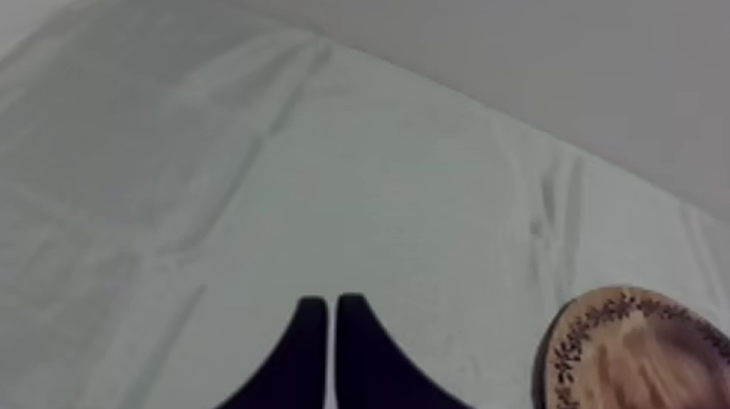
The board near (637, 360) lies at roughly 38.8 cm from the camera.
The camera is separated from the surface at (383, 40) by 62.3 cm.
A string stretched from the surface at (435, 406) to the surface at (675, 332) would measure 44.2 cm.
